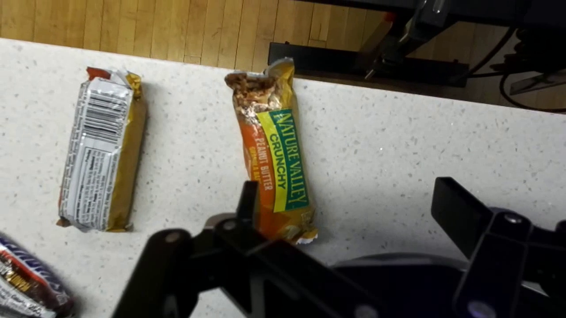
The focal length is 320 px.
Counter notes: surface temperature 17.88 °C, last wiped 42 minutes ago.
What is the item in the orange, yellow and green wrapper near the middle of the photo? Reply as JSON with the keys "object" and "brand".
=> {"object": "granola bar", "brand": "Nature Valley"}
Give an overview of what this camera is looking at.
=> A pale speckled counter holds several wrapped snacks, seen from above, with a wooden floor beyond its edge. Black gripper parts reach in from the bottom and right, and some dark equipment is visible at the top right.
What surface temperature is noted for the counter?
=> 17.88 °C
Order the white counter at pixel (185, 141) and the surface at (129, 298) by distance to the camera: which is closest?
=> surface at (129, 298)
